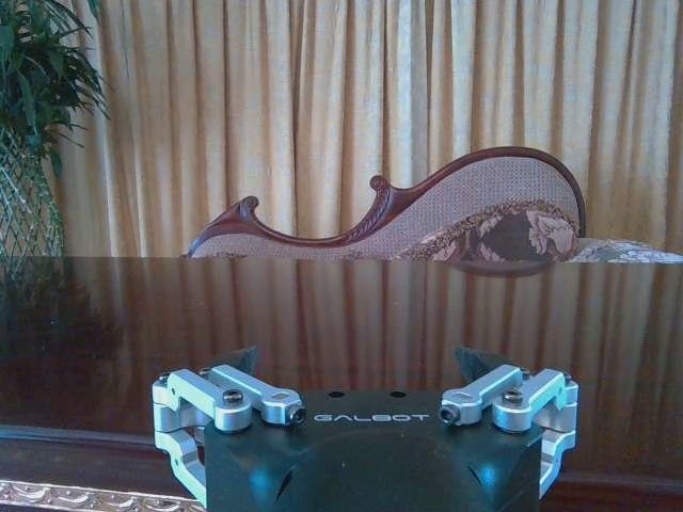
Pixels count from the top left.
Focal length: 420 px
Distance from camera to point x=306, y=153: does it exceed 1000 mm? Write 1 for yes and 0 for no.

1

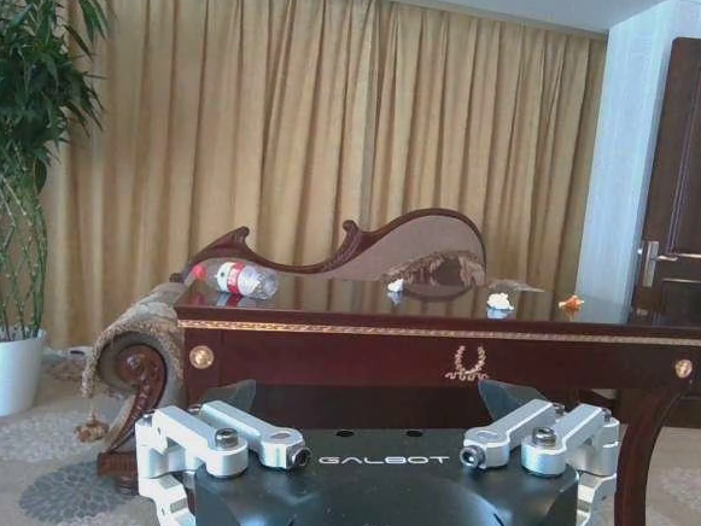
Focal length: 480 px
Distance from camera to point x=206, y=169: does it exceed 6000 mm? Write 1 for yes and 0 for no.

0

